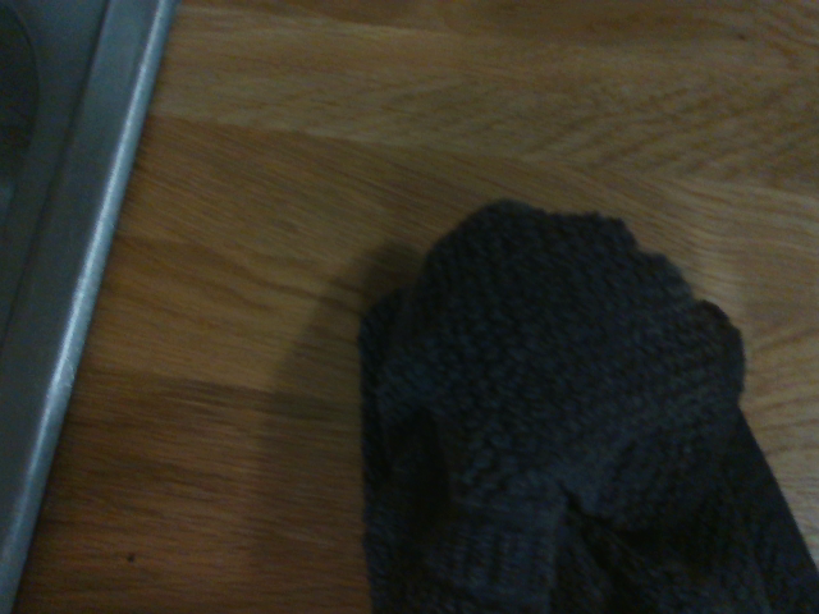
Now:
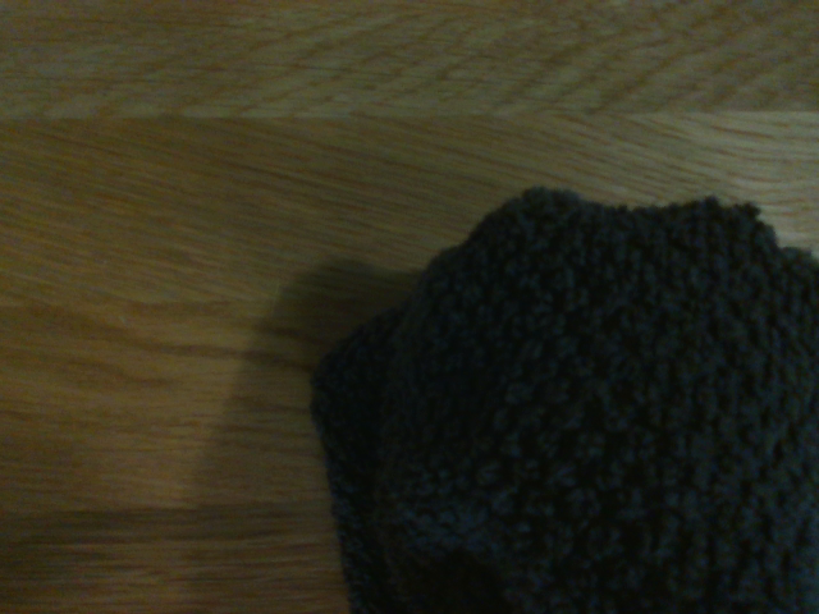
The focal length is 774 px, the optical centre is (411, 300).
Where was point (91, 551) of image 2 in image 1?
[203, 408]
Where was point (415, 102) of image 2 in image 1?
[466, 143]
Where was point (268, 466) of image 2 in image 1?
[324, 373]
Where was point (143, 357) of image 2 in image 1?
[255, 289]
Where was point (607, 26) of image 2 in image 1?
[616, 105]
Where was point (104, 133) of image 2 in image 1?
[253, 138]
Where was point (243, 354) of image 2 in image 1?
[320, 298]
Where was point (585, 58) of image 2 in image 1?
[596, 126]
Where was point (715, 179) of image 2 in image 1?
[676, 226]
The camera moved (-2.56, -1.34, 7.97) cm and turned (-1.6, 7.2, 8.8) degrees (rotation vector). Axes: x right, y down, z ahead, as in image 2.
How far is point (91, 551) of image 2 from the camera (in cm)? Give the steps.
Match in image 1: (203, 408)
Lens distortion: small
With the camera's turn undone = (203, 408) rotated by (1.6, -7.2, -8.8) degrees = (114, 429)
Disparity in y = 429 - 551 = -122 px
Pixels from centre = 429 - 300 = 129 px
Depth = (focal length · move down - pixels from centre · move ahead) / disparity = (774 · (-1.34) - 129 · 7.97) / (-122) = (-1037.16 - 1028.13) / (-122) = -2065.29 / (-122) = 16.9 cm
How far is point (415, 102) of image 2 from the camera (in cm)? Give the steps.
Match in image 1: (466, 143)
Lens distortion: small
With the camera's turn undone = (466, 143) rotated by (1.6, -7.2, -8.8) degrees = (342, 121)
Disparity in x = 342 - 415 = -73 px
Pixels from centre = 342 - 411 = -69 px
Depth = (focal length · move right - pixels from centre · move ahead) / disparity = (774 · (-2.56) - (-69) · 7.97) / (-73) = (-1981.44 - (-549.93)) / (-73) = -1431.51 / (-73) = 19.6 cm
